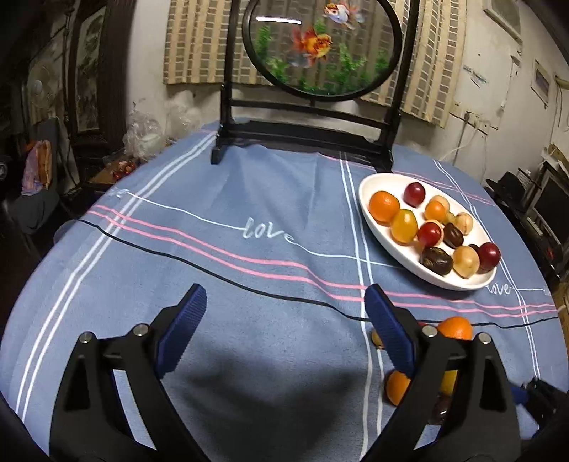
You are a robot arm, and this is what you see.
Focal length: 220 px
[request] I need the actual distance from the white oval plate at (370, 199) to the black stand at (302, 132), not the on-screen one.
[reply] 21.9 centimeters
[request] farther from camera: the black stand at (302, 132) than the white oval plate at (370, 199)? Answer yes or no.
[reply] Yes
[request] In this picture, how far from the camera is point (349, 359)?
[reply] 14.9 centimeters
[request] How much farther than point (196, 272) is point (168, 98) from the camera?
[reply] 79.2 centimeters
[request] How far from the camera would you say point (423, 151) is?
[reply] 96.2 centimeters
[request] What is the depth value of point (202, 172)?
[reply] 34.2 centimeters
[request] Work out how far point (291, 38) is from the camera's viewpoint.
[reply] 29.1 centimeters
